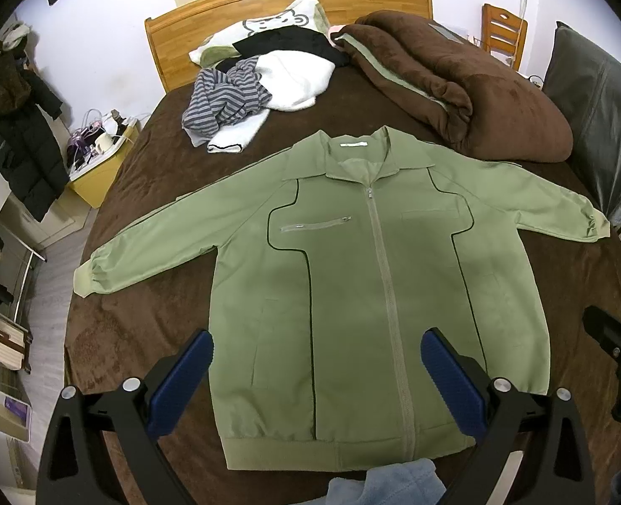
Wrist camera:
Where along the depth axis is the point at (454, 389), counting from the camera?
7.2 cm

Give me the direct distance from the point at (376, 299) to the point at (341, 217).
16.0 cm

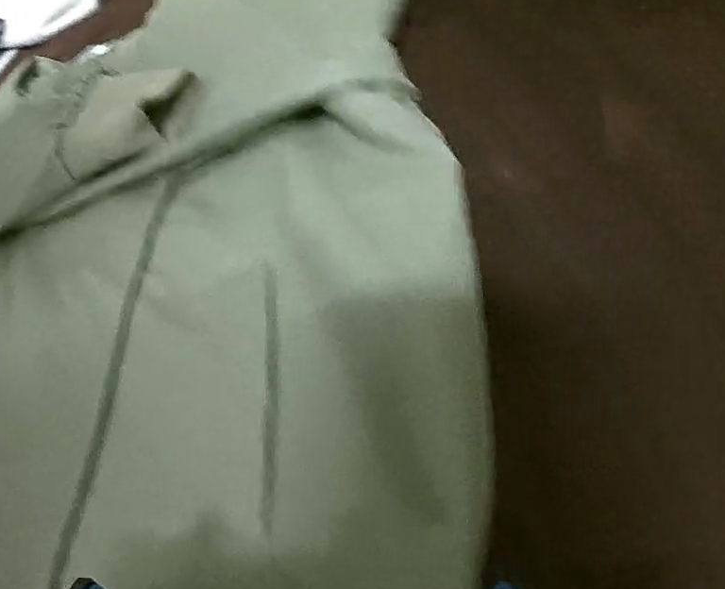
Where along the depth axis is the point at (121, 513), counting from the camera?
17.5 cm

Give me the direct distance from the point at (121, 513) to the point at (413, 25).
33.9 cm

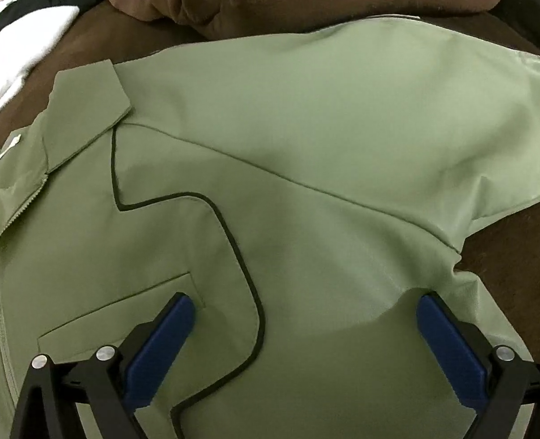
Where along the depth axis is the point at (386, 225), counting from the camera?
10.4 cm

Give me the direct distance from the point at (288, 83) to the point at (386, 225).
9.5 cm

